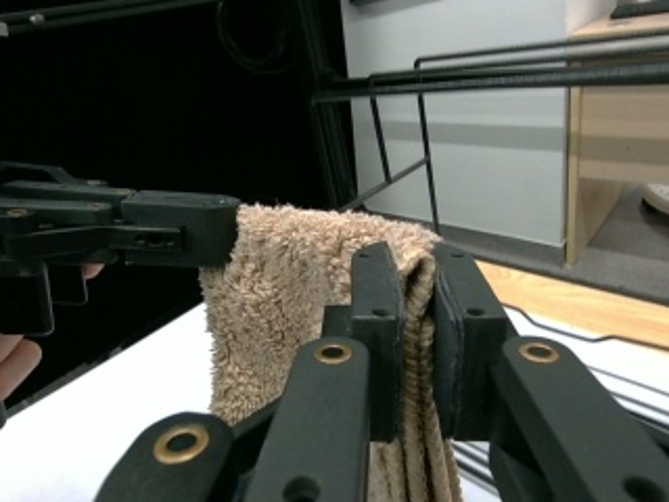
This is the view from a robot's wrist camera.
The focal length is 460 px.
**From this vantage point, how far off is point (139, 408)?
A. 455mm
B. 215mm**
A. 455mm

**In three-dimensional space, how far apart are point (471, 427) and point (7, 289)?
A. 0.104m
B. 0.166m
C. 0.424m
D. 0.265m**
B. 0.166m

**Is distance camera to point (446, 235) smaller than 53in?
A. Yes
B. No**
B. No

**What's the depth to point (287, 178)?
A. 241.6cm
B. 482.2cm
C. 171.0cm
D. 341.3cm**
C. 171.0cm

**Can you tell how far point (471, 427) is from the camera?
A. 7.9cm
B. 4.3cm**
A. 7.9cm

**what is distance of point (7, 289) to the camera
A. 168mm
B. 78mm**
A. 168mm

